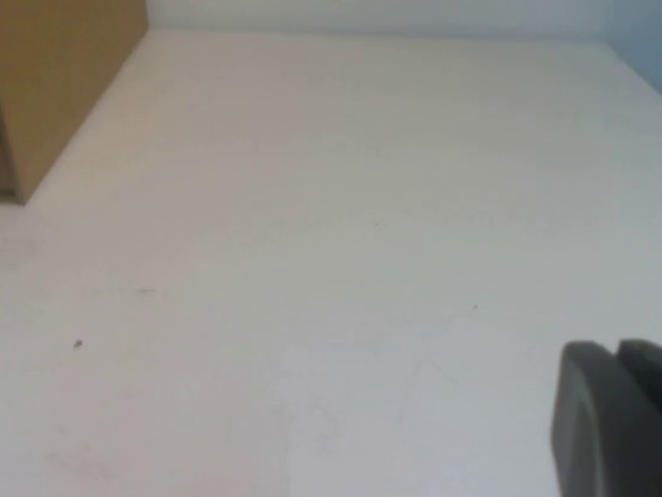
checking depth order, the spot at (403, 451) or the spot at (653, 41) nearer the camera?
The spot at (403, 451)
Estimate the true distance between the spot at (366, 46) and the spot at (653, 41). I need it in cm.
About 28.8 cm
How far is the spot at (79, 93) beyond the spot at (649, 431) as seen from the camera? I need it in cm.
About 43.8 cm
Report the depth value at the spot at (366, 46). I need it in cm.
About 70.2 cm
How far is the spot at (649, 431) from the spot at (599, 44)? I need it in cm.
About 69.9 cm
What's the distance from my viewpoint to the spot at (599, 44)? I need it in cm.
About 70.8 cm
